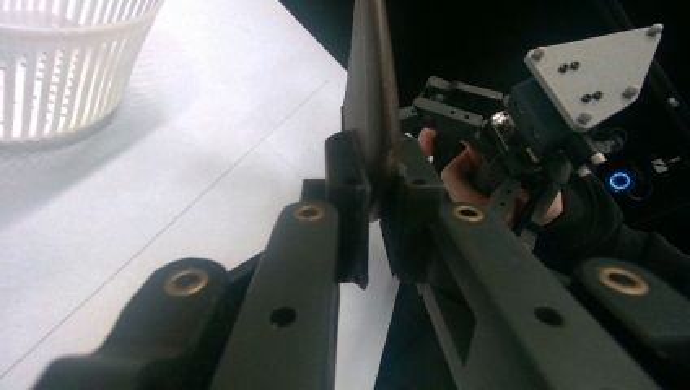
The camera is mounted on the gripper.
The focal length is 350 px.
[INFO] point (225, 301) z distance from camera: 6 centimetres
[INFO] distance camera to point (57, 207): 20 centimetres
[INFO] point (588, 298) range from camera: 6 centimetres
